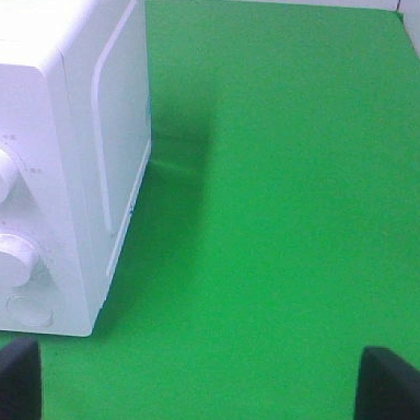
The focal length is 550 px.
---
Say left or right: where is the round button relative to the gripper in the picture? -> left
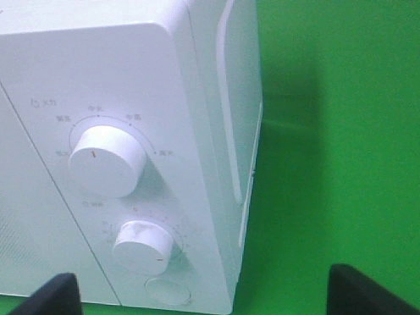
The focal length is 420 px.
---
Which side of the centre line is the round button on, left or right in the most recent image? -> left
